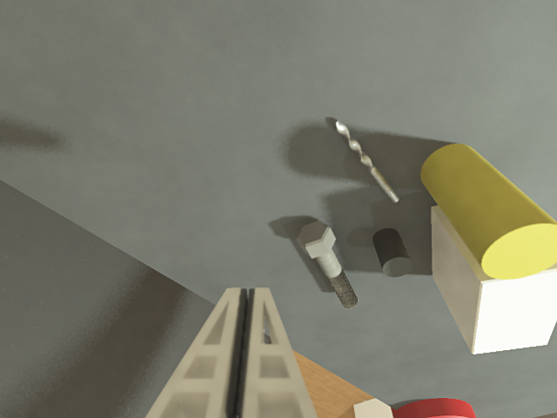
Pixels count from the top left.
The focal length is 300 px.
Q1. By how much should the gripper move forward to bring its tips level with the cap near column 392, row 252 in centimetres?
A1. 6.3

Q2. By how much should the gripper move forward to bring its tips level with the spot at column 333, row 37 in centimetres?
A2. 8.0

Q3. By how much should the gripper move forward to bring its tips level with the box near column 488, row 299 in centimetres?
A3. 2.7

Q4. By how much should the gripper move forward to bring its tips level with the drill bit near column 367, row 162 in centimetres?
A4. 7.9

Q5. By how much should the gripper move forward to bring its tips level with the cylinder near column 490, row 213 in centimetres?
A5. 3.0

Q6. By how much should the gripper move forward to bring its tips level with the bolt near column 320, row 247 in centimetres?
A6. 6.6

Q7. How deep is the spot at column 406, row 289 relative to the fingertips, in the gripper's pointing direction in centimetres?
A7. 8.7

Q8. Need the left-right offset of the bolt near column 320, row 247 wrt the fingertips. Give it in centimetres.
A8. 3.4 to the right

